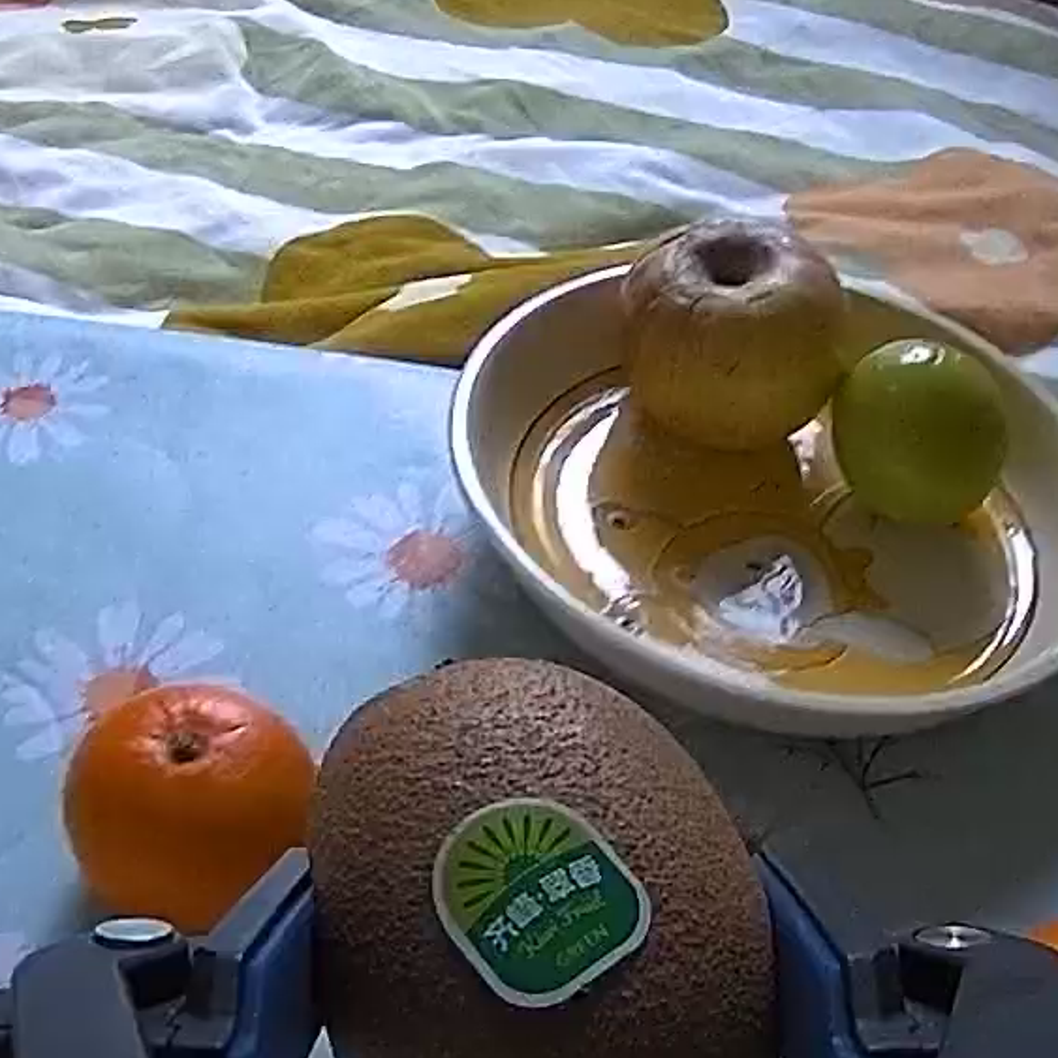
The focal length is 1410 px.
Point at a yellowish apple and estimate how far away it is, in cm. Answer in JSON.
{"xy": [731, 350], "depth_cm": 39.1}
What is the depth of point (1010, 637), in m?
0.380
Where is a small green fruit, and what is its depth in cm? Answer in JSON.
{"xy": [919, 431], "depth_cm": 39.0}
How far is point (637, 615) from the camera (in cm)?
37.9
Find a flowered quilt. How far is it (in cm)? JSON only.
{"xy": [121, 87], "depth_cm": 96.8}
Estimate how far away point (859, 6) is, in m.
1.161
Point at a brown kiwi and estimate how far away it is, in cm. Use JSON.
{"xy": [544, 934], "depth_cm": 12.1}
